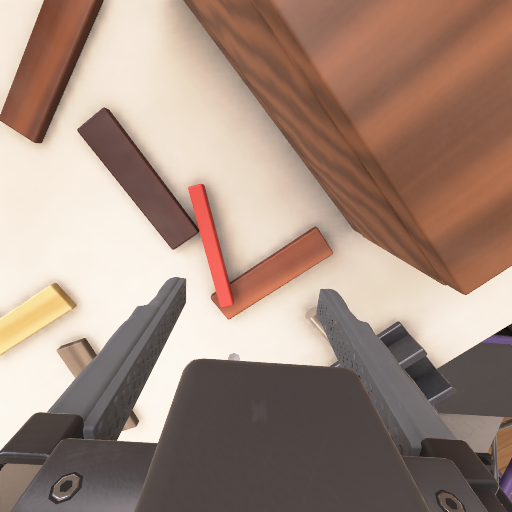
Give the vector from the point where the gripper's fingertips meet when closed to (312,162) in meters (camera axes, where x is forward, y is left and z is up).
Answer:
(0.064, -0.050, 0.104)

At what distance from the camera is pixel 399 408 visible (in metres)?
0.082

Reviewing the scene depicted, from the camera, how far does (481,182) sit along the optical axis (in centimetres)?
12.0

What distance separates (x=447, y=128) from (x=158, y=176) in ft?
0.769

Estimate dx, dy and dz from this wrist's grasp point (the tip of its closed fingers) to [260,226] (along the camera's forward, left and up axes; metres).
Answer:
(0.120, -0.007, 0.056)

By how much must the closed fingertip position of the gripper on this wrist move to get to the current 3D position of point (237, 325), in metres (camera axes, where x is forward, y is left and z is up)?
(0.156, 0.020, -0.059)

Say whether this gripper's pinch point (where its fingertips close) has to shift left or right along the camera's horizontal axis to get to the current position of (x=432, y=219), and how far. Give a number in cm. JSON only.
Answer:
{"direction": "right", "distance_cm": 8.3}

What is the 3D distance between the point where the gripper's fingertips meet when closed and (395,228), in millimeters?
93

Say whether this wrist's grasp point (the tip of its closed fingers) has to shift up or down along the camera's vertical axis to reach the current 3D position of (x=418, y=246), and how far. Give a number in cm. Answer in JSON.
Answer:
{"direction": "up", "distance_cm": 3.0}

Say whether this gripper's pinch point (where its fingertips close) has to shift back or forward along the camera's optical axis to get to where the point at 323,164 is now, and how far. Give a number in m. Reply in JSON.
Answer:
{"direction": "forward", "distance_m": 0.035}

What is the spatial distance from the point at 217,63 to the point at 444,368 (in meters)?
0.606

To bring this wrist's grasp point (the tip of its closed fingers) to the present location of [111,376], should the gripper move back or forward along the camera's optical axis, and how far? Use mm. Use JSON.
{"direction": "back", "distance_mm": 84}

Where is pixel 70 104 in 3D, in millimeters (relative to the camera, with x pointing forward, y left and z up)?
(251, 172, 140)

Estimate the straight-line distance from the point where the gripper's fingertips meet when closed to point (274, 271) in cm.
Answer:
12.7

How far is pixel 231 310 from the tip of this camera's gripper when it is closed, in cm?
14.6

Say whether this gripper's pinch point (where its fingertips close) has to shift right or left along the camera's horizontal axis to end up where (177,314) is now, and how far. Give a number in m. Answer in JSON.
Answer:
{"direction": "left", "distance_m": 0.040}

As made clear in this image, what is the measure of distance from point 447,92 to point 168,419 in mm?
145

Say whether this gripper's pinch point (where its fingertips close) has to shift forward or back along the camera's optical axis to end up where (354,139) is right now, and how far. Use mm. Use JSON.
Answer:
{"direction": "back", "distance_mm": 46}

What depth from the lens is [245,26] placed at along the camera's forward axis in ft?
0.462

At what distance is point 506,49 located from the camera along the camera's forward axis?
0.345ft
